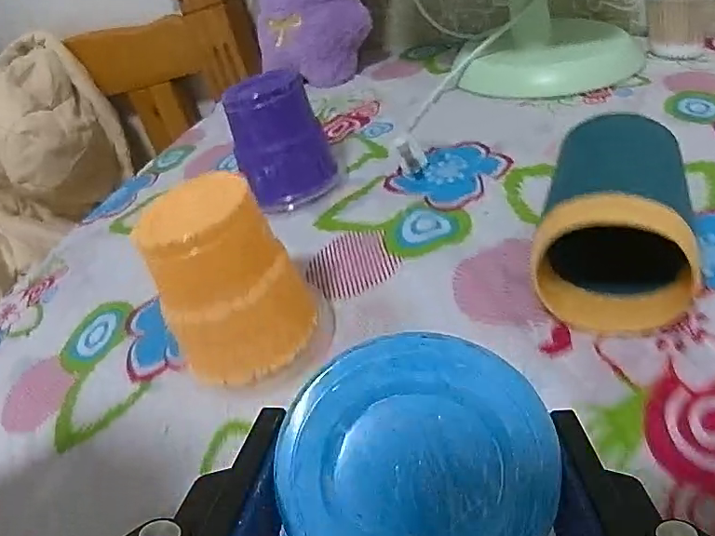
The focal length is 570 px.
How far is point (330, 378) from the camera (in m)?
0.106
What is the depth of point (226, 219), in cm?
20.9
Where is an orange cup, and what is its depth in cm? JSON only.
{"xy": [237, 307], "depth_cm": 22.1}
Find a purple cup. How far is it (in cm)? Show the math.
Location: (284, 155)
Edge pixels: (235, 157), (319, 123)
Size in the image = √((319 − 235)² + (157 − 123)²) = 91 px
Actual size ≈ 5.8 cm
Distance = focal length × actual size ÷ size in the image = 570 × 5.8 ÷ 91 = 36.3 cm
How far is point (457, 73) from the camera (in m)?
0.468
